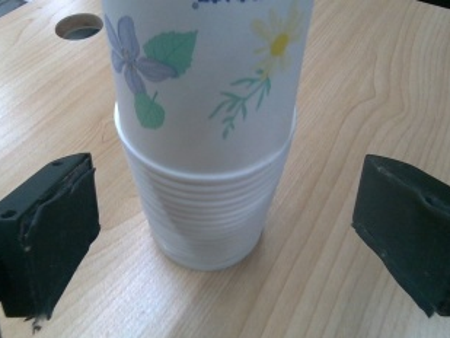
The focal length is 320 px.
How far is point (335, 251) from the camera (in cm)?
19.3
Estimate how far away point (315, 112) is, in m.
0.260
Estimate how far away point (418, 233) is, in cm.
6.9
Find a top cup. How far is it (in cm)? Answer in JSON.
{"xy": [207, 54], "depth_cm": 7.4}
